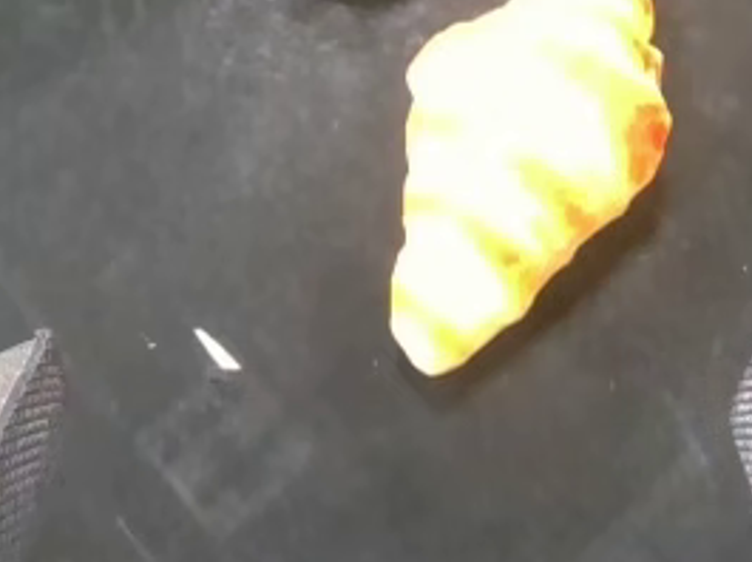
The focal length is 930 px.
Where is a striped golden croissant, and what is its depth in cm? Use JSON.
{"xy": [543, 120], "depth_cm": 27.3}
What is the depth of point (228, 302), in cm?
32.9
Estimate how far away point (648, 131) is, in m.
0.282
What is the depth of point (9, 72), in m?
0.375
